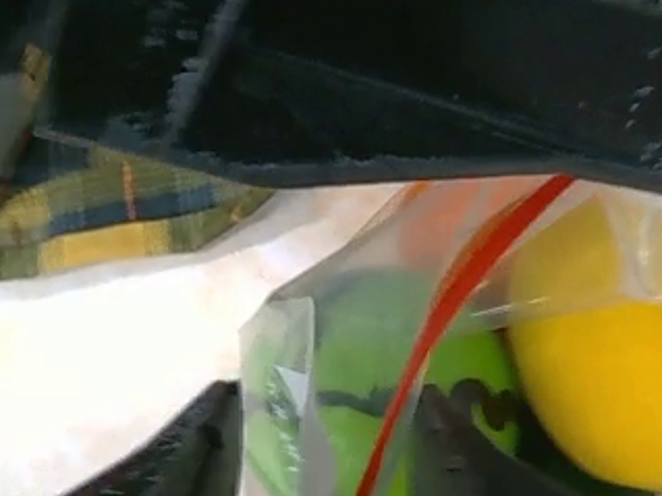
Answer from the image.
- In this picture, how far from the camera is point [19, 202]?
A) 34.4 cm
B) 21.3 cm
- A
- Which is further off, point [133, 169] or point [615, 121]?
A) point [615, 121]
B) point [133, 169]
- B
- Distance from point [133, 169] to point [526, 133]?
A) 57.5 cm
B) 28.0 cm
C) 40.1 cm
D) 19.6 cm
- B
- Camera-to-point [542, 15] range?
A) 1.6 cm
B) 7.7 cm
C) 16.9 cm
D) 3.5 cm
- B
